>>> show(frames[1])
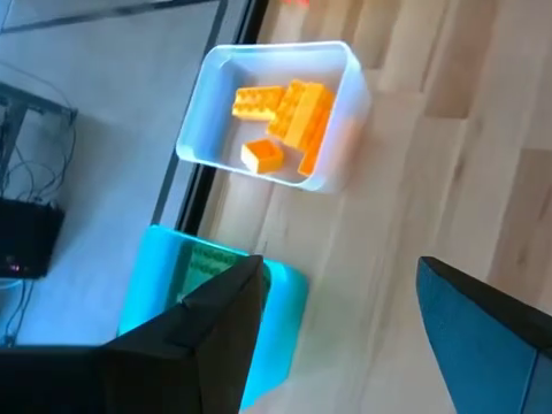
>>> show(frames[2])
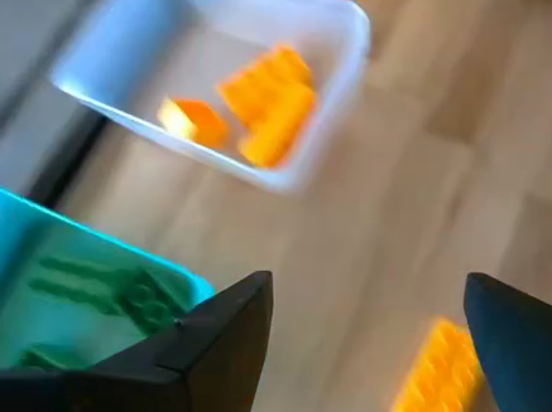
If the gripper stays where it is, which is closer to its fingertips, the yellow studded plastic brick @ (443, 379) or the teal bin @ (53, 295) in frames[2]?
the yellow studded plastic brick

